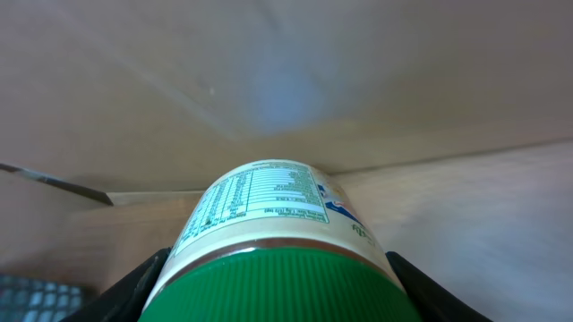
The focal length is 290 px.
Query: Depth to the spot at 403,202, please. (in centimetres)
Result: Roughly 35.9 cm.
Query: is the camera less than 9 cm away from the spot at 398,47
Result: no
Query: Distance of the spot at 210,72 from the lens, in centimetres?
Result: It's 26.0 cm away.
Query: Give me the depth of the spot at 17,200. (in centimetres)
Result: 75.4 cm.
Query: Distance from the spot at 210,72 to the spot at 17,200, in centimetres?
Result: Roughly 82.5 cm.
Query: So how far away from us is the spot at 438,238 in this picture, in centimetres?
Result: Approximately 32.3 cm.
